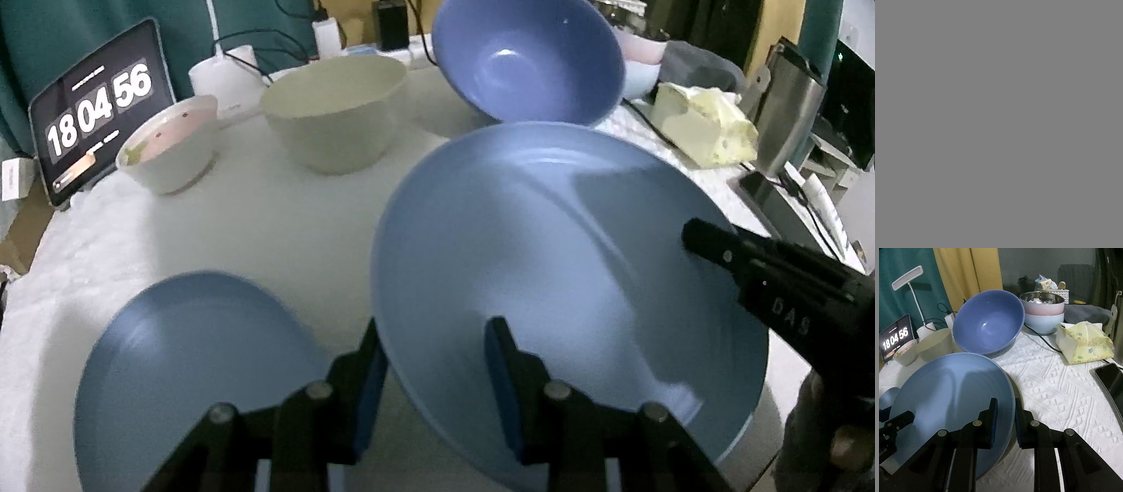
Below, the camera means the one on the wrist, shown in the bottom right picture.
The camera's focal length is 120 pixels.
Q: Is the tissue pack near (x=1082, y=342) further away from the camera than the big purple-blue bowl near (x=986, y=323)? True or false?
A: False.
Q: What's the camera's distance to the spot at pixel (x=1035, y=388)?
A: Its depth is about 17.9 centimetres.
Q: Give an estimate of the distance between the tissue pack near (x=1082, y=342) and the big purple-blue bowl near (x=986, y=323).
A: Around 23.8 centimetres.
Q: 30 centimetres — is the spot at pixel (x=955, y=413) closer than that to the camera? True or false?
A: True.
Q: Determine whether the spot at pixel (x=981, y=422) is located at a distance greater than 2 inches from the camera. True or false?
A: True.
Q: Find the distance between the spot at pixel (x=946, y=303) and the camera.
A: 43.8 centimetres or so.
